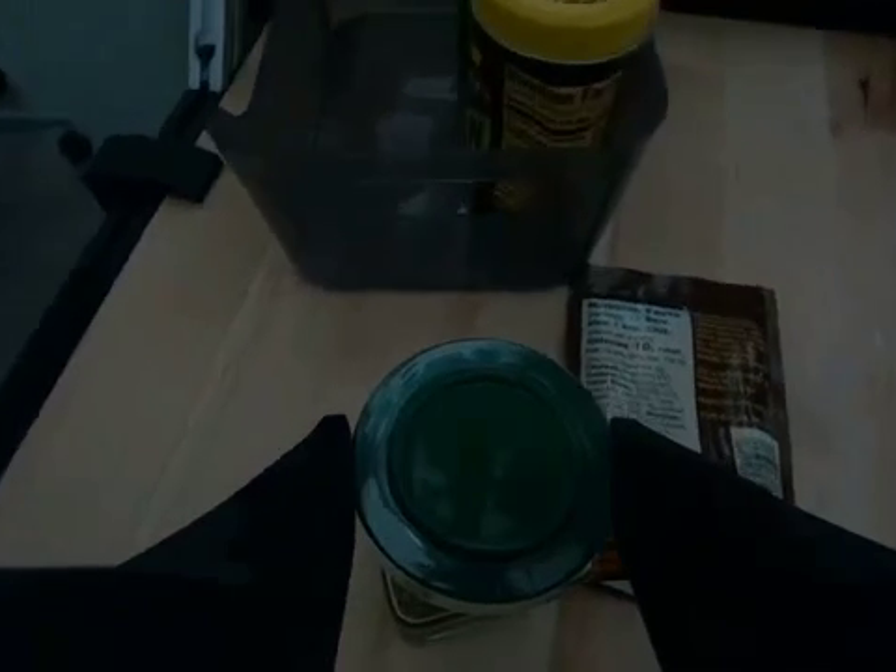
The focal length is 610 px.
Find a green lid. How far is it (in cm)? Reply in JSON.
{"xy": [482, 469], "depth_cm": 10.0}
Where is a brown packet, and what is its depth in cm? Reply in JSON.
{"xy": [680, 396], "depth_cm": 20.4}
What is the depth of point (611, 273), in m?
0.241
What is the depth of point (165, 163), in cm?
27.6
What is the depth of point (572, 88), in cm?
16.6
